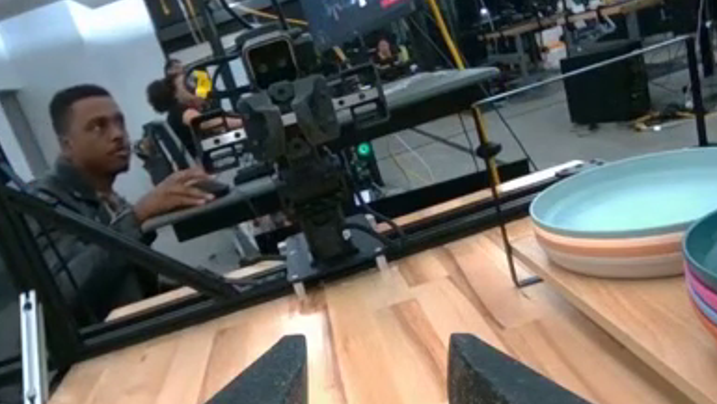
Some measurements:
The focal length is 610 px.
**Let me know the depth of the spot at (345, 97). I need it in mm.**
594 millimeters or so.

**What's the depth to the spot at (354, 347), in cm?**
Close to 55.0 centimeters.

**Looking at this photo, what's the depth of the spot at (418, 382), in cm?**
It's about 46.2 centimeters away.

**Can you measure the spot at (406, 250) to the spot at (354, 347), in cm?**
My estimate is 22.1 centimeters.

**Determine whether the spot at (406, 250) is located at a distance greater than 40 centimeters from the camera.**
yes

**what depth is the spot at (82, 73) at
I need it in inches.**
The camera is 176.5 inches from the spot at (82, 73).

